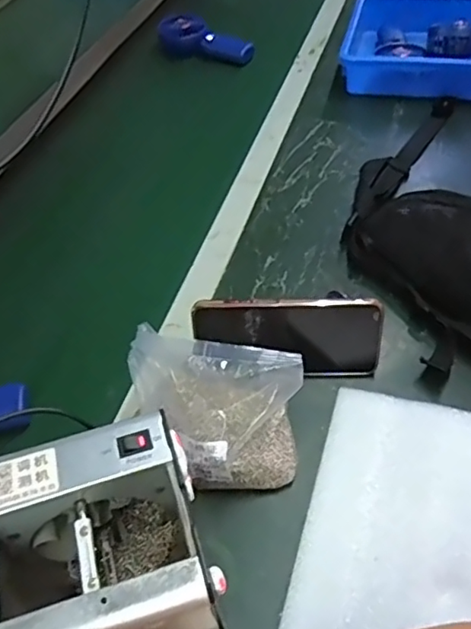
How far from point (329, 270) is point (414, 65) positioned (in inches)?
14.94

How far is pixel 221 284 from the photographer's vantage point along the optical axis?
0.649m

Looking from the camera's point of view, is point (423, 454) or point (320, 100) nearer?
point (423, 454)

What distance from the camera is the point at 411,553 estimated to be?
42.4cm

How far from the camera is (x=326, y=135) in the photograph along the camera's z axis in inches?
31.98

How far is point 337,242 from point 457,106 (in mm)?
351

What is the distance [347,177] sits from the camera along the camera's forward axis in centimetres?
75.2

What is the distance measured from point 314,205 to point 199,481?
39.6 cm

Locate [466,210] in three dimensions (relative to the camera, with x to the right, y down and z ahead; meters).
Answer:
(0.231, -0.104, 0.567)

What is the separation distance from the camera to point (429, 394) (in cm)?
52.8

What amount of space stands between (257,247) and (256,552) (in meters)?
0.354

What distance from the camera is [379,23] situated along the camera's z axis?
38.72 inches

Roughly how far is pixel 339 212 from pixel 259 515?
1.311 ft

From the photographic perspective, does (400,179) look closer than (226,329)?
No

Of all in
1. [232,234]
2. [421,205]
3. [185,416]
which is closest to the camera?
[185,416]

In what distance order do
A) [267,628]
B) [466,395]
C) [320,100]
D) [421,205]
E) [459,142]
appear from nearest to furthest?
[267,628]
[466,395]
[421,205]
[459,142]
[320,100]

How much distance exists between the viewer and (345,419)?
501mm

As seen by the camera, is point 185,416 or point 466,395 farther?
point 466,395

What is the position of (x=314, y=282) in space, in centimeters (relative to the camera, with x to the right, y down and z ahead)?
(8.9, -3.6, 63.5)

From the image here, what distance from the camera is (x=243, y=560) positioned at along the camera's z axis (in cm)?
43.6

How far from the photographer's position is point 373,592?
0.405m

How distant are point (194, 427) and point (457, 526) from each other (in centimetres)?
22.4

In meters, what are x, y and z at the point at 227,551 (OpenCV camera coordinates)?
(-0.007, 0.186, 0.441)
